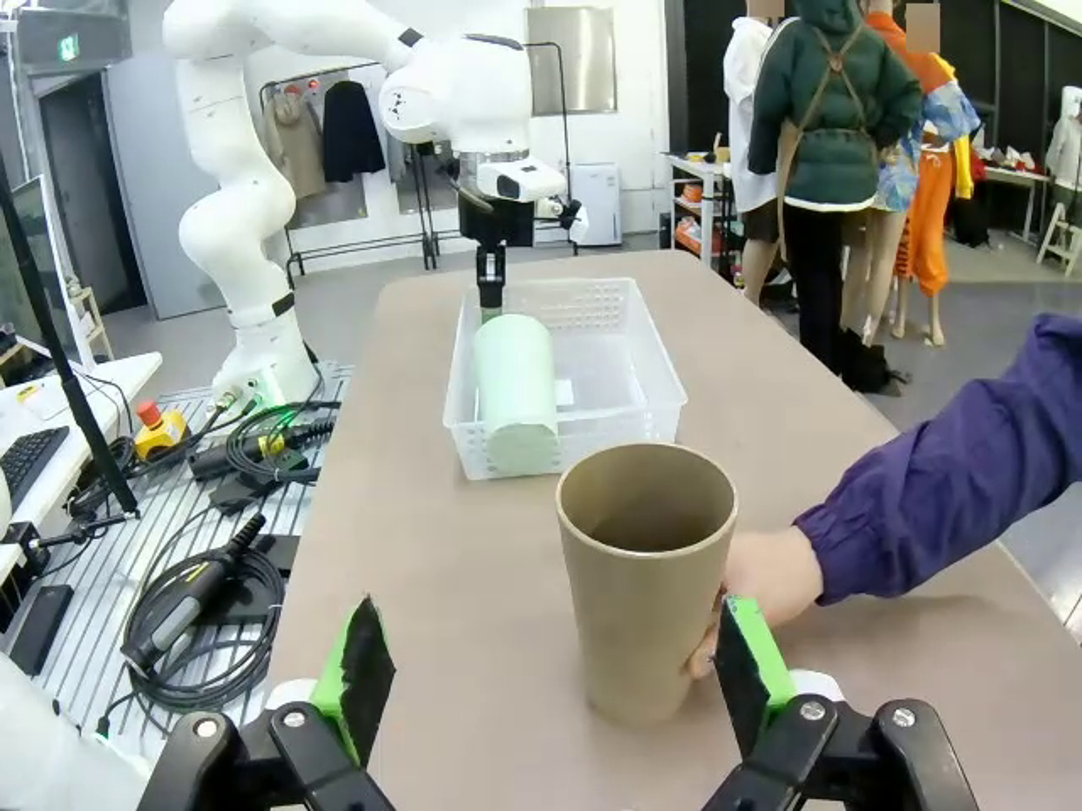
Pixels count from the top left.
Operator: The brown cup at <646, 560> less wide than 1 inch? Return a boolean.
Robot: False
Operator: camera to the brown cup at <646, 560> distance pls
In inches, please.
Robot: Around 9.8 inches
